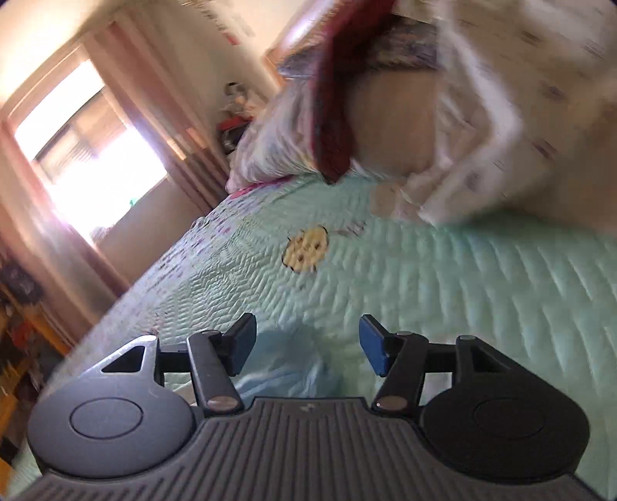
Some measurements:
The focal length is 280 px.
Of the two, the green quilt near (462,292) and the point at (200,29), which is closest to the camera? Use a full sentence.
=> Of the green quilt near (462,292) and the point at (200,29), the lower depth value goes to the green quilt near (462,292).
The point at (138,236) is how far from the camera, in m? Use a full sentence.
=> The range from the camera to the point at (138,236) is 2.064 meters.
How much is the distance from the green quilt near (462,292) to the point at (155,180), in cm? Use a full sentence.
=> In the real scene, the green quilt near (462,292) and the point at (155,180) are separated by 247.4 centimeters, point to point.
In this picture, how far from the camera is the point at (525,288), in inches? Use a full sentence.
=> In camera coordinates, the point at (525,288) has a depth of 5.5 inches.
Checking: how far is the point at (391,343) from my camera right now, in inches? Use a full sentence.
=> The estimated depth of the point at (391,343) from the camera is 3.7 inches.
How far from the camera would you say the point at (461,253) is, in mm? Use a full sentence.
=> The point at (461,253) is at a depth of 198 millimeters.
